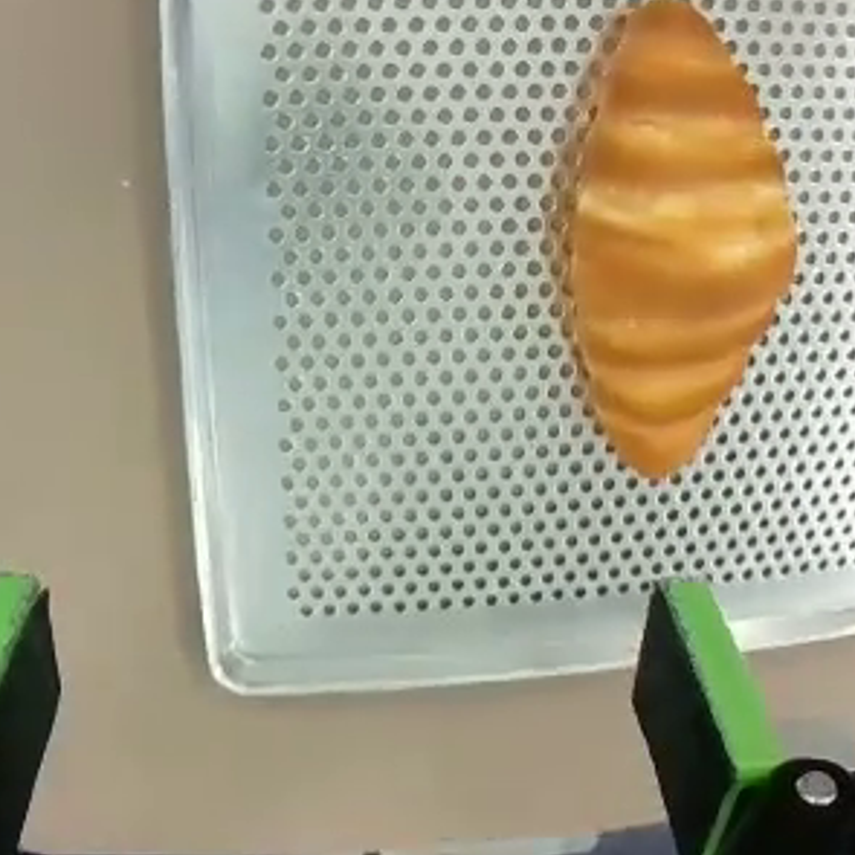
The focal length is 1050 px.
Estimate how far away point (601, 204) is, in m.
0.292
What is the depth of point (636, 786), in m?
0.391
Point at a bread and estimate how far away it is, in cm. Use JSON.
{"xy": [679, 215], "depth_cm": 28.1}
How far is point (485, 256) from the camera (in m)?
0.326
